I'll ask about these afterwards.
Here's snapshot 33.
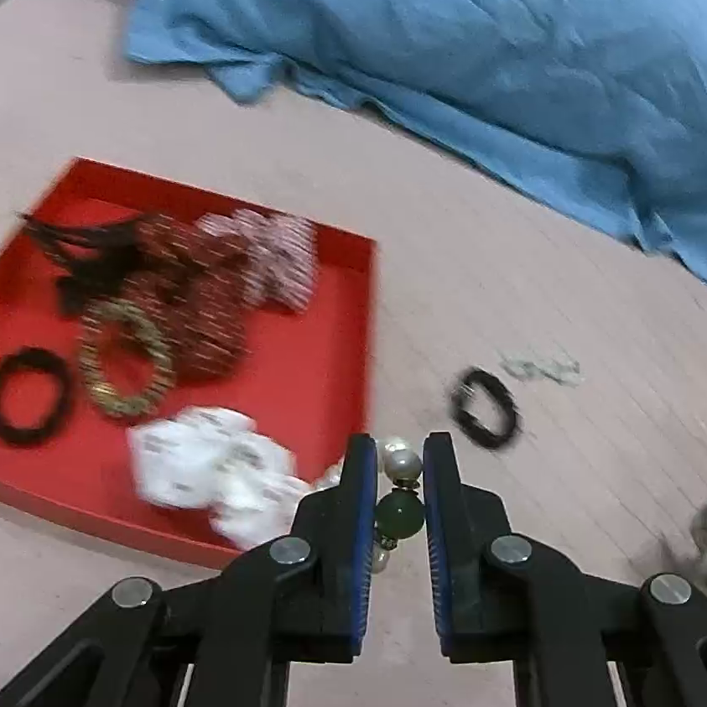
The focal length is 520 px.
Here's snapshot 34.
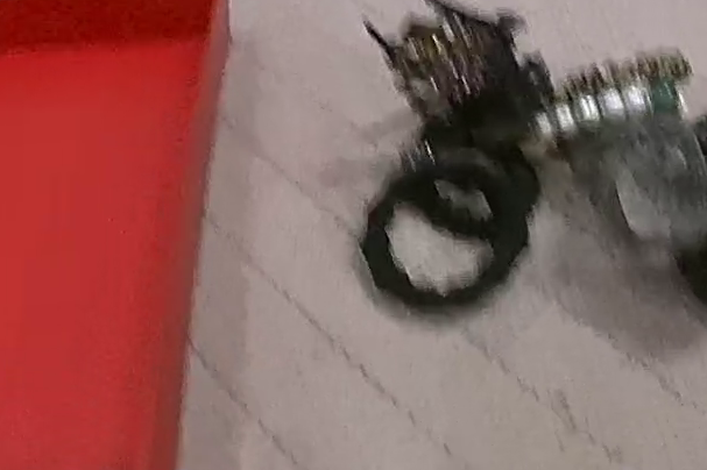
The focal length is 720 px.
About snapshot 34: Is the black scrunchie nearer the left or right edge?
right

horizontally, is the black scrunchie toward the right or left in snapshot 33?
right

